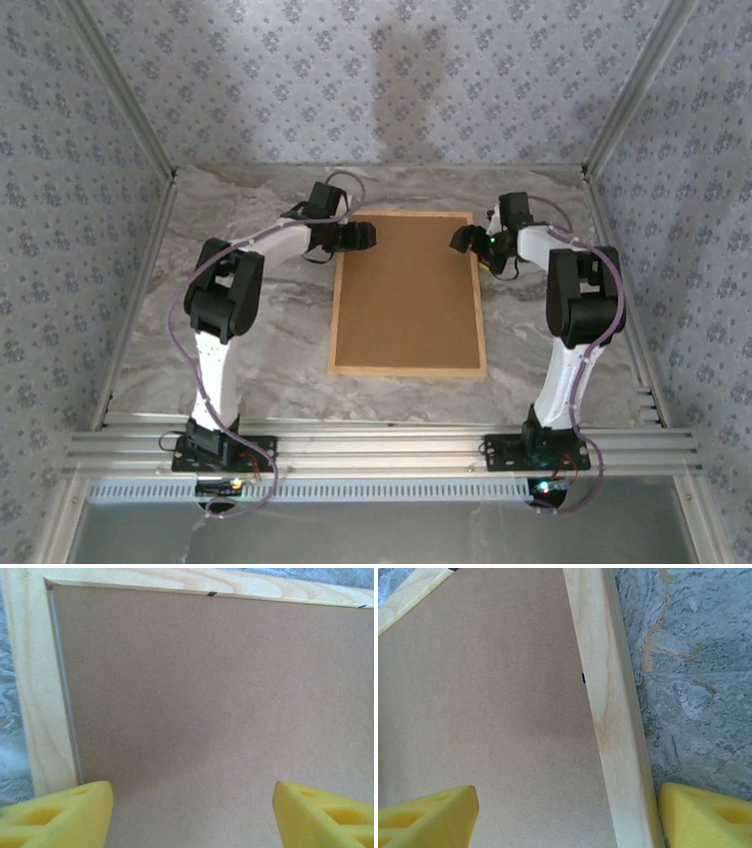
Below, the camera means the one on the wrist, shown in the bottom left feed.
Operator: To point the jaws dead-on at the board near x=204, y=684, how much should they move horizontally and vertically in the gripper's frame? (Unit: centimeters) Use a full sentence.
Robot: The sideways and vertical offset from the gripper's axis to the board near x=204, y=684 is 0.7 centimetres to the right and 2.4 centimetres up.
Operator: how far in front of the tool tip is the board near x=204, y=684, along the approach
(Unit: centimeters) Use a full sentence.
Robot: Depth-wise, along the approach, the board near x=204, y=684 lies in front of the fingers by 6.4 centimetres.
